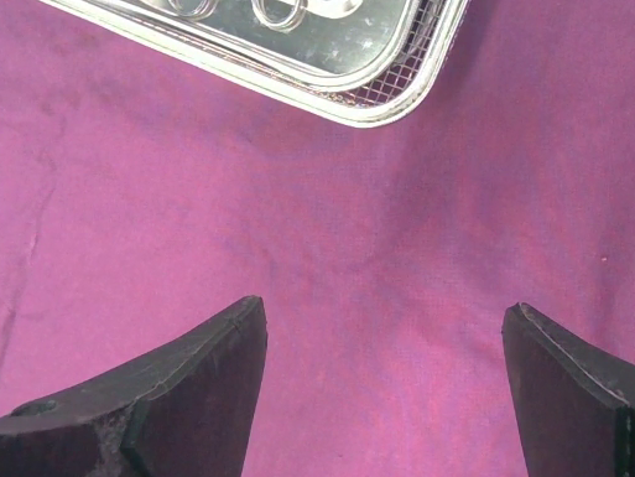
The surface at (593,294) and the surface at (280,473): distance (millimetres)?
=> Best guess: 189mm.
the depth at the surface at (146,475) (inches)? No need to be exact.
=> 3in, roughly.
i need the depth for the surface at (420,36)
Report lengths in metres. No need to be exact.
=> Somewhere near 0.19m.
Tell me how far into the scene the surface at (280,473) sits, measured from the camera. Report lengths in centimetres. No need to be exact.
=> 29cm, roughly.
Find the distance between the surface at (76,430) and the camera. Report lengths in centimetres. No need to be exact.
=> Looks like 7cm.
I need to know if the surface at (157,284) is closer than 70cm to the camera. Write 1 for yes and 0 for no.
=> 1
